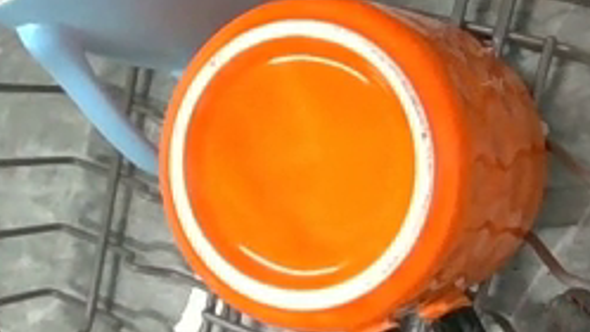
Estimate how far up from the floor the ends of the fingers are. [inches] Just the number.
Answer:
6.4
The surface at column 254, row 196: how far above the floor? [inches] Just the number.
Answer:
3.8
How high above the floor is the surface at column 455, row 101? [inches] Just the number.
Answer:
3.5
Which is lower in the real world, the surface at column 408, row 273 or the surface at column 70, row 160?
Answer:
surface at column 70, row 160
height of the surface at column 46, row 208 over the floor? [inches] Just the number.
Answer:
0.0
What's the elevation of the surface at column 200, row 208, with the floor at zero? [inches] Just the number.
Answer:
4.0
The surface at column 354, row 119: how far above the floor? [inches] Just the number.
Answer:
3.7
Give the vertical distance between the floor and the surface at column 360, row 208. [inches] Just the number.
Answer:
3.7
